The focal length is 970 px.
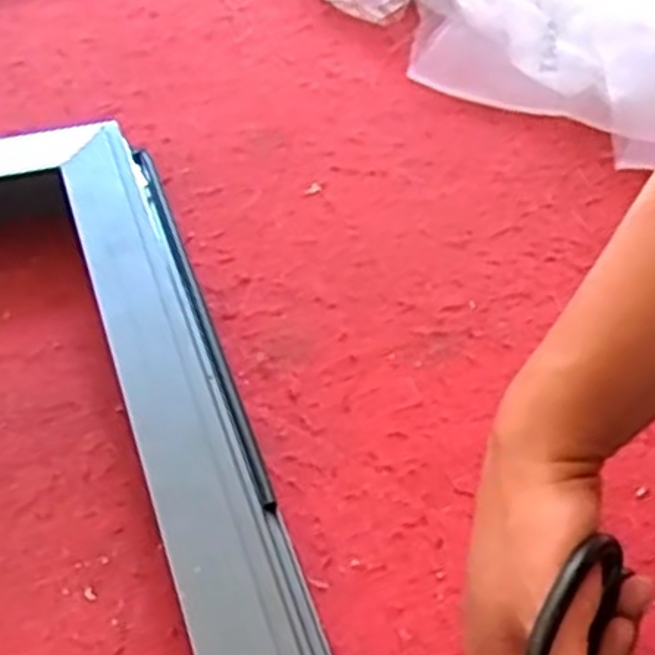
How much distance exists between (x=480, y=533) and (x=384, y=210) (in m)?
0.37

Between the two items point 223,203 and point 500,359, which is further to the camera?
point 223,203

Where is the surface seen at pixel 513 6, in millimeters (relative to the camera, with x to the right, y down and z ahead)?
(170, -293, 889)

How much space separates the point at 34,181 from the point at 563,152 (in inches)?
16.78

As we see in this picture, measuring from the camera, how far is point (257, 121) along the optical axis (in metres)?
0.82

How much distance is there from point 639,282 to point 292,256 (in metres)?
0.34

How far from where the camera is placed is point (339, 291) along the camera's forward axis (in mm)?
699

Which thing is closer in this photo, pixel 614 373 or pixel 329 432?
pixel 614 373

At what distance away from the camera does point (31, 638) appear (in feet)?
1.70

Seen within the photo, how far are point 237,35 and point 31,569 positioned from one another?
558mm

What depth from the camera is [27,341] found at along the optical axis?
656 mm

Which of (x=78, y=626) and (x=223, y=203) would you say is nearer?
(x=78, y=626)

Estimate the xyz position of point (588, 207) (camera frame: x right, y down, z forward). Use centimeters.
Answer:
(20.8, -9.5, 77.1)

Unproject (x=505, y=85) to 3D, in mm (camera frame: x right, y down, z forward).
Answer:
(158, -213, 857)

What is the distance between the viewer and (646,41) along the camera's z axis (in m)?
0.83

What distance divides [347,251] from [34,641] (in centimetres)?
35.1

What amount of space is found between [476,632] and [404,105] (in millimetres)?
528

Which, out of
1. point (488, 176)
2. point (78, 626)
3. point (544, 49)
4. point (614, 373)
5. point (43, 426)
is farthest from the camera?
point (544, 49)

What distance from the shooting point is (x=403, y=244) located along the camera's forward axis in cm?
73.2

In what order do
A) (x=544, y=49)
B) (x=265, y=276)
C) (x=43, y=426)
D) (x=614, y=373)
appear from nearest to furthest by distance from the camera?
(x=614, y=373), (x=43, y=426), (x=265, y=276), (x=544, y=49)

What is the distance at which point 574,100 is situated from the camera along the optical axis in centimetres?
84.7

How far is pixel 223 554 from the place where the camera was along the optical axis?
49.5 centimetres

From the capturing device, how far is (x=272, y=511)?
56.8cm
